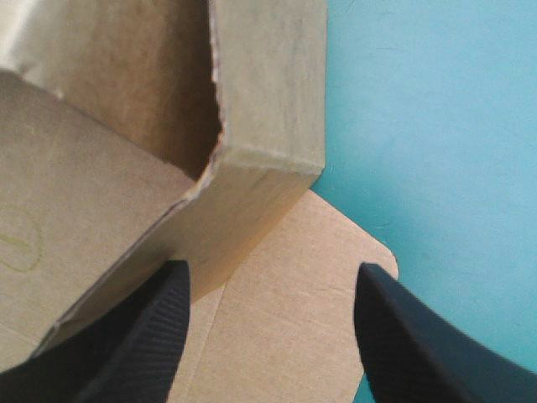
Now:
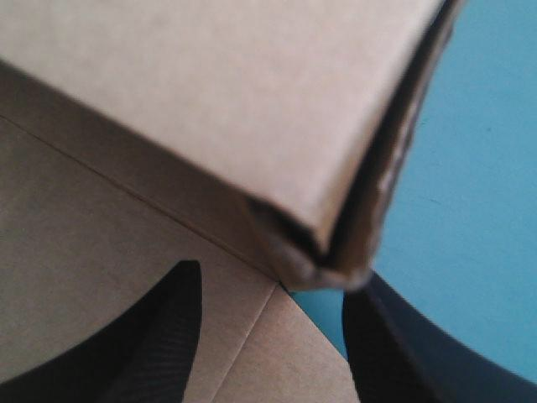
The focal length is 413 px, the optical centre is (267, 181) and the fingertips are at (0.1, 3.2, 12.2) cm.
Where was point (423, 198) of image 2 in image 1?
[380, 48]
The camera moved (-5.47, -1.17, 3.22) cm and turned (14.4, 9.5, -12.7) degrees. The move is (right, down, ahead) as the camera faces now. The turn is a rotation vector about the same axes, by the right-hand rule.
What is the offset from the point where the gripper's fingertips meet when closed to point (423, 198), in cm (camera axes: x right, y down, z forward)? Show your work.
Match in image 1: (380, 48)
Lens distortion: small
Corrected for the turn = (380, 48) rotated by (-14.4, -9.5, 12.7) degrees = (319, 176)
Parallax in x = 319 − 423 = -104 px
Pixels from centre = 319 − 267 = 52 px
Depth = (focal length × move right − pixels from centre × move ahead) ÷ parallax = (413 × (-5.47) − 52 × 3.22) ÷ (-104) = (-2259.11 − 167.44) ÷ (-104) = -2426.55 ÷ (-104) = 23.3 cm
Right of the camera ≈ 8.7 cm
Down from the camera ≈ 0.9 cm
Offset = (right, down, depth) − fingertips = (8.7, 0.9, 23.3) − (0.1, 3.2, 12.2) = (8.6, -2.3, 11.1) cm
Between the fingers? no
